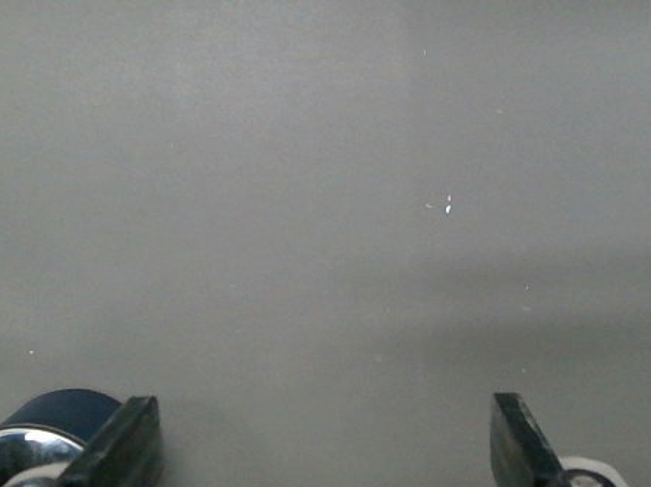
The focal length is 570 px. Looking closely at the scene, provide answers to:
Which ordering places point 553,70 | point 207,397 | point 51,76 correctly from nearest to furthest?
point 553,70
point 51,76
point 207,397

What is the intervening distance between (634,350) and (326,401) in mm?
315

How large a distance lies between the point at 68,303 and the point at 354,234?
0.976ft

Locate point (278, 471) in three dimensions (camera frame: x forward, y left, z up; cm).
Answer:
(61.0, 4.8, -23.9)

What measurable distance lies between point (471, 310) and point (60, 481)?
1.582 ft

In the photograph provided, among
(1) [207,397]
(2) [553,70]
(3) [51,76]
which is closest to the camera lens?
(2) [553,70]

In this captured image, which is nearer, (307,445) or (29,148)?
(29,148)

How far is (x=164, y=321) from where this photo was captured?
0.586m

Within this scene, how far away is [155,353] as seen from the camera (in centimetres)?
59.3

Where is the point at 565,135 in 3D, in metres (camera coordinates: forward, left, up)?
(0.517, -0.227, 0.102)

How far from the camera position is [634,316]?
54.8cm

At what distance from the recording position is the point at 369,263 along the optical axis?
558 mm

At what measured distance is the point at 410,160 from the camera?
1.753 feet

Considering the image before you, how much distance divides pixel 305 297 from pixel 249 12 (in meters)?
0.276

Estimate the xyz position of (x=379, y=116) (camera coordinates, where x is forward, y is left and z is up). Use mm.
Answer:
(528, -51, 120)

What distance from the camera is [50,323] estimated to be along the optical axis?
59.6 cm

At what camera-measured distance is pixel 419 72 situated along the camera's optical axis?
0.517m

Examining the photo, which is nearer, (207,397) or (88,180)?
(88,180)

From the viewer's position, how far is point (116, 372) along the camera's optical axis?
60.1 cm

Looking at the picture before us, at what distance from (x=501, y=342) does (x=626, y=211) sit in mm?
178

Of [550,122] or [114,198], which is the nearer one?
[550,122]

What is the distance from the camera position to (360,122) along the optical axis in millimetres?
531

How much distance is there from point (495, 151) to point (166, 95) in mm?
316
